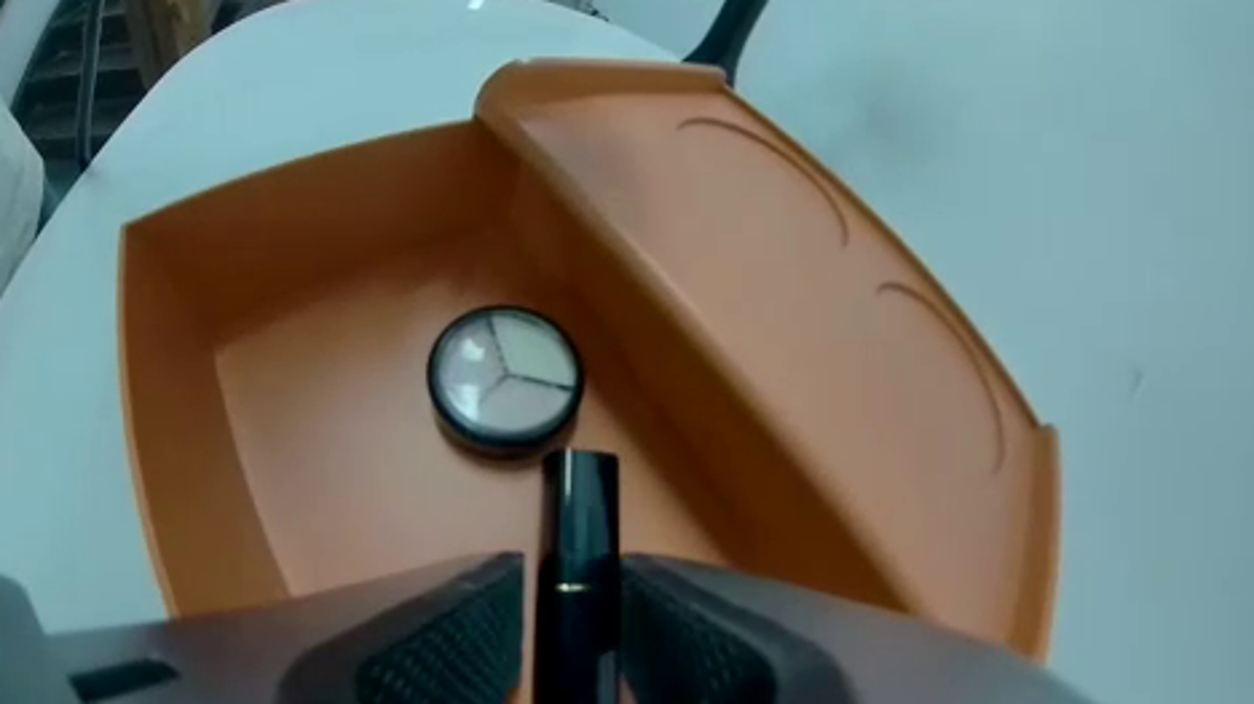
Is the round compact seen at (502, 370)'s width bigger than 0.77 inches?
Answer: yes
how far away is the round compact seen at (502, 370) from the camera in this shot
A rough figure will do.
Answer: about 5 inches
